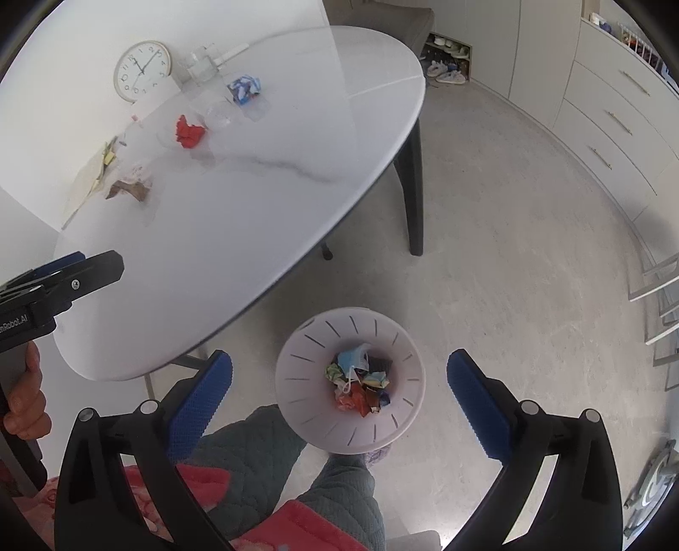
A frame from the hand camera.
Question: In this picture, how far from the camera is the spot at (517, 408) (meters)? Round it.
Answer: 0.06 m

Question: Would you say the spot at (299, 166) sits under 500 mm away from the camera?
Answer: yes

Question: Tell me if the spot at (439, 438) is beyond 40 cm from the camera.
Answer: yes

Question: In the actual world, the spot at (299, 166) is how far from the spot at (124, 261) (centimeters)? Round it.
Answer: 31 cm

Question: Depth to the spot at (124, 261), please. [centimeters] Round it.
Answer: 31 cm

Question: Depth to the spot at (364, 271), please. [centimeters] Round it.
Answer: 103 cm

